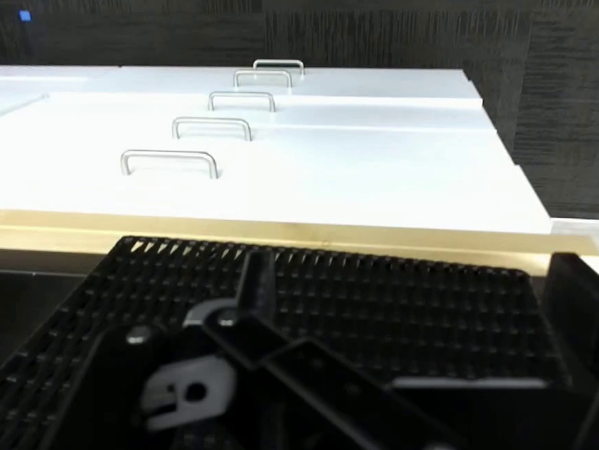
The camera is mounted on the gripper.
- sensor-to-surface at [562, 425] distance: 9 cm
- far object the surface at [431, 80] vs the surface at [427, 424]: The surface at [431, 80]
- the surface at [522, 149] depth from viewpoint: 125 cm
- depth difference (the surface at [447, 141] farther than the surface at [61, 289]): 20 cm
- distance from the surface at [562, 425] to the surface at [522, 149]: 129 cm
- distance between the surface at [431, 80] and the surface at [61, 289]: 78 cm
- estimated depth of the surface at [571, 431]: 8 cm
